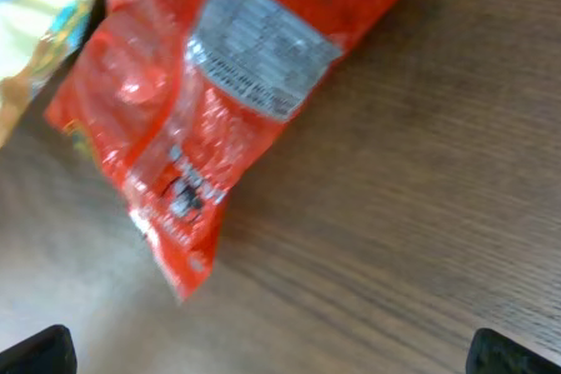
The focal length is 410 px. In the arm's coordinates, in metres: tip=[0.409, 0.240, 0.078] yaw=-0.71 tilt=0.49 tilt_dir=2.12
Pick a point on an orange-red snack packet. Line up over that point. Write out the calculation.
Orange-red snack packet: at (213, 50)
Going straight down, the gripper lands at: (363, 234)
Offset right in the image ≈ -0.043 m
Offset up in the image ≈ 0.070 m
Image right, in the arm's axes = (cos(yaw), sin(yaw)) = (cos(-0.71), sin(-0.71)) = (0.758, -0.652)
Image up, in the arm's axes = (-sin(yaw), cos(yaw)) = (0.652, 0.758)
Move = offset right × image right + offset up × image up = -0.043 × (0.758, -0.652) + 0.070 × (0.652, 0.758) = (0.013, 0.081) m
Target = tip + move = (0.409, 0.240) + (0.013, 0.081) = (0.422, 0.321) m
Length of the move = √(0.013² + 0.081²) = 0.082 m
Lined up before moving (within 0.02 m)? 0.082 ≥ 0.02, so no
